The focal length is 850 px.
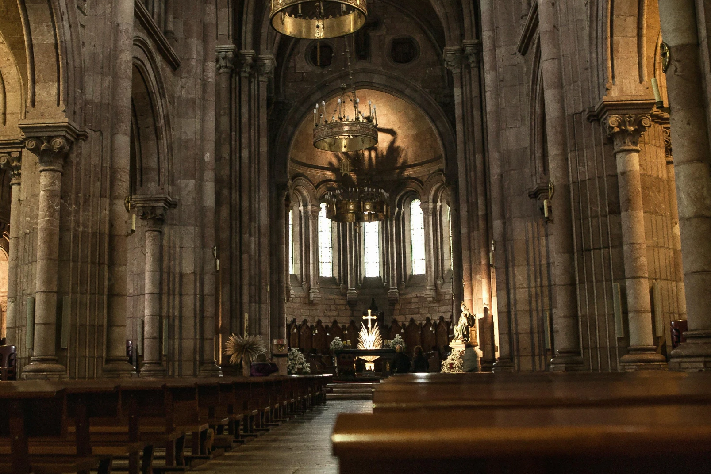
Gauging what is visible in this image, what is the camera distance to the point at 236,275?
23400mm

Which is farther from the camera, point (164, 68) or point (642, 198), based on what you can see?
point (164, 68)

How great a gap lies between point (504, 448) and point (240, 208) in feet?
76.8

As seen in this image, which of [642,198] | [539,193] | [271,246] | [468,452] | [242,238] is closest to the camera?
[468,452]

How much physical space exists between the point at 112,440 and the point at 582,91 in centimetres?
848

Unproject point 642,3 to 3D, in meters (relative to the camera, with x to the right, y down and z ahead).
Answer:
(3.56, -2.90, 10.75)

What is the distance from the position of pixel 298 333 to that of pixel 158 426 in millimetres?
27957

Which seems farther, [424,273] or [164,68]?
[424,273]

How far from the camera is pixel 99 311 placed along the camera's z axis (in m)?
12.3

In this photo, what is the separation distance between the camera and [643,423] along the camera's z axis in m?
1.09

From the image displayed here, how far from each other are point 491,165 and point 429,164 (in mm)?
17704

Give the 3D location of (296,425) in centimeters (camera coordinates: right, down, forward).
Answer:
(-92, 292, 1326)

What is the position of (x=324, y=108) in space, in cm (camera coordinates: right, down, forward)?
(-99, -404, 2677)

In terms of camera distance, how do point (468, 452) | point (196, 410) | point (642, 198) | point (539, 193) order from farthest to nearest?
1. point (539, 193)
2. point (642, 198)
3. point (196, 410)
4. point (468, 452)

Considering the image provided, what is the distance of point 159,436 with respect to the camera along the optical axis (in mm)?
6282

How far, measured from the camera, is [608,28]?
35.7 feet

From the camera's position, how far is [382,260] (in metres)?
37.6

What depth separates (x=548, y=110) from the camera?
12.5m

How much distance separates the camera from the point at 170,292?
17.3 metres

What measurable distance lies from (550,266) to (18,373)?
920cm

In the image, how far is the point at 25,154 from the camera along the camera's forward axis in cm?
1183

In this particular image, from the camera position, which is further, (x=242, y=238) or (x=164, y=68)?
(x=242, y=238)

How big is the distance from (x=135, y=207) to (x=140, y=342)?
109 inches
